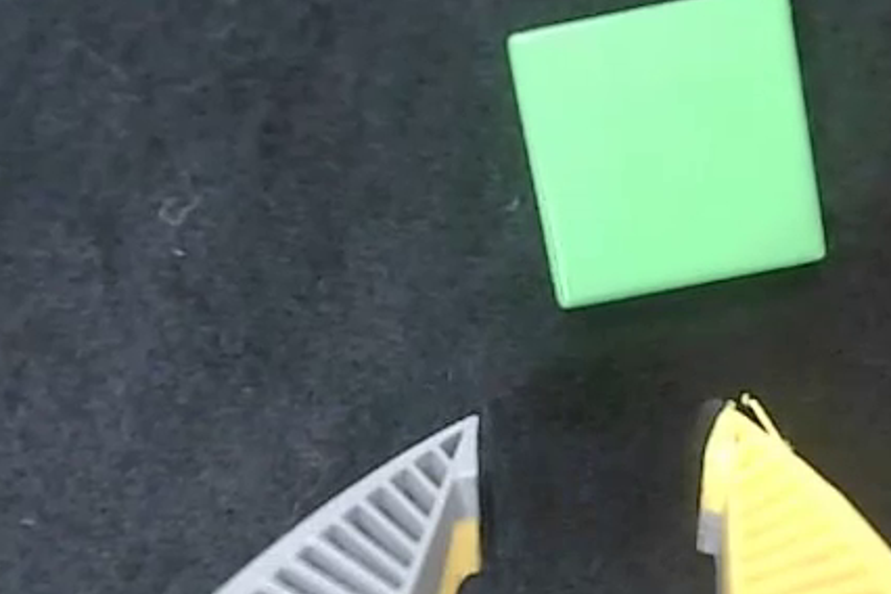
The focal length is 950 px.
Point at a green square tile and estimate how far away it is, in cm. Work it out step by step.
Pixel: (666, 143)
Endpoints: (644, 6), (698, 286)
Span in the image = √((698 − 644)² + (286 − 6)²) = 285 px
Physical span ≈ 3.5 cm
Distance = focal length × physical span / span in the image = 950 × 3.5 / 285 = 11.7 cm
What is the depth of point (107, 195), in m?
0.130
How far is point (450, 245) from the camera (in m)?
0.132
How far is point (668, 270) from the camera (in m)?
0.122
